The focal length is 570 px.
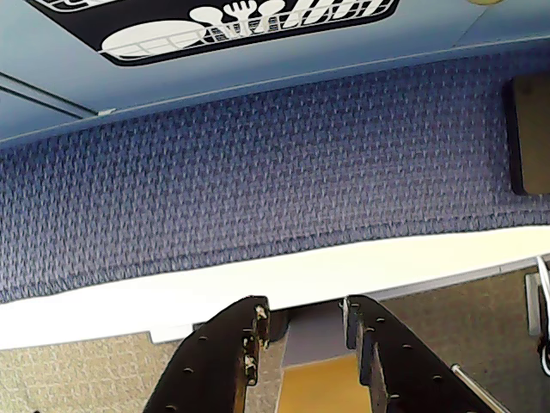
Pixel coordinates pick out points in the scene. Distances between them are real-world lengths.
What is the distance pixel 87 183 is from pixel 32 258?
57mm

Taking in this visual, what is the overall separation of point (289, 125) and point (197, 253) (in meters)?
0.089

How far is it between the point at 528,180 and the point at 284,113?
13.8cm

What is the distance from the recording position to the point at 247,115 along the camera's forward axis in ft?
1.017

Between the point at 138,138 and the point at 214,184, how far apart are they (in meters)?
0.050

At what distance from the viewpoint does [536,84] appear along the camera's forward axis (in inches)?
11.57

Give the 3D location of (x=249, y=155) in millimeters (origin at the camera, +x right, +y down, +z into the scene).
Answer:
(-25, -27, 312)

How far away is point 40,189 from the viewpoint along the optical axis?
0.317 meters

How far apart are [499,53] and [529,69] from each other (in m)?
0.019

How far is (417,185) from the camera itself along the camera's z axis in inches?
12.30

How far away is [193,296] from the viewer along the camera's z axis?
36.6 centimetres

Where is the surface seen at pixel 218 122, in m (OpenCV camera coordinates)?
(-0.042, -0.045, 0.311)

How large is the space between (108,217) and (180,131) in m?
0.064

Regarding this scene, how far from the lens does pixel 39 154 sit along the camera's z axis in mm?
315

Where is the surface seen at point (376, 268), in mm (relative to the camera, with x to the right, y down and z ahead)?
(53, 42, 365)

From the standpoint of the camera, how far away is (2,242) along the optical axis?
1.054 ft

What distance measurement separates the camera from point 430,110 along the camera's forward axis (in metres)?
0.308

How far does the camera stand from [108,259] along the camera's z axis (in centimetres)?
32.2
